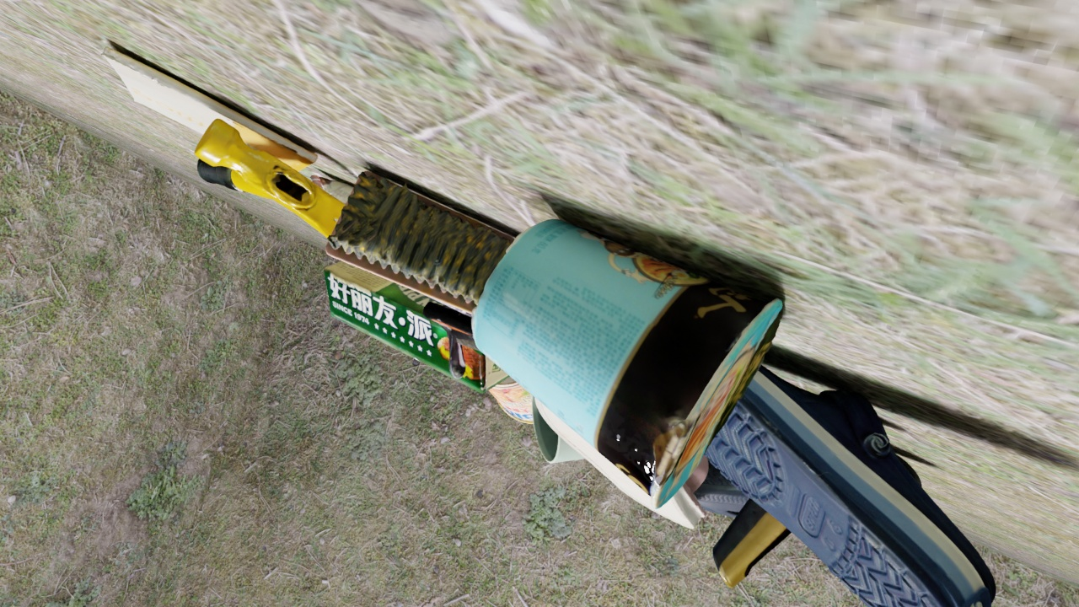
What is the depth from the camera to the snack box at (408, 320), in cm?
80.3
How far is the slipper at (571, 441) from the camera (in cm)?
61.8
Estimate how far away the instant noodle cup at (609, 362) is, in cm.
37.3
